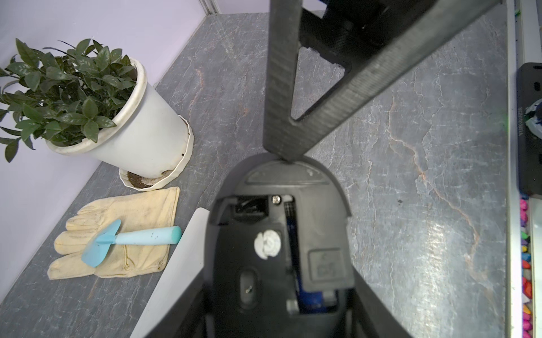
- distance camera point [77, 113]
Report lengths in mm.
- ~215 mm
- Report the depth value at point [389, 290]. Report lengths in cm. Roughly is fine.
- ~22 cm
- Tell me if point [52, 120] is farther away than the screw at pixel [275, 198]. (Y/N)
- Y
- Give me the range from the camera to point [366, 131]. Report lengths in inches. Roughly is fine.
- ~12 in
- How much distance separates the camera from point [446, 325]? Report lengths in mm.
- ~197 mm
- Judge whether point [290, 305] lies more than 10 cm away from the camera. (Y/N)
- N
